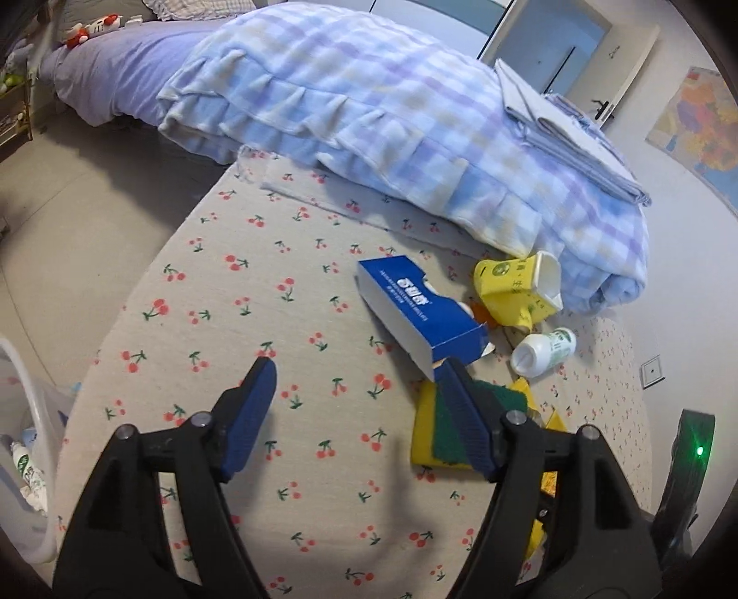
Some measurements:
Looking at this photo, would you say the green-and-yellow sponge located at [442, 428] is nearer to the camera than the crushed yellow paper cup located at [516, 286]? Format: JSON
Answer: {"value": true}
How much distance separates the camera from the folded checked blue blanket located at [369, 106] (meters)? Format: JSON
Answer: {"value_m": 0.225}
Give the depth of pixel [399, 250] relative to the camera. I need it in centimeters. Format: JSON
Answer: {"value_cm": 25.5}
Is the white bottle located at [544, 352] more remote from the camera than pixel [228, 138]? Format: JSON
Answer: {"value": false}
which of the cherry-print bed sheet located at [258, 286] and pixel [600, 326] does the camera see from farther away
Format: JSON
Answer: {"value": "pixel [600, 326]"}
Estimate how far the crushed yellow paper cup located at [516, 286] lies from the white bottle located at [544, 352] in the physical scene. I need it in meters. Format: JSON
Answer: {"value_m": 0.078}
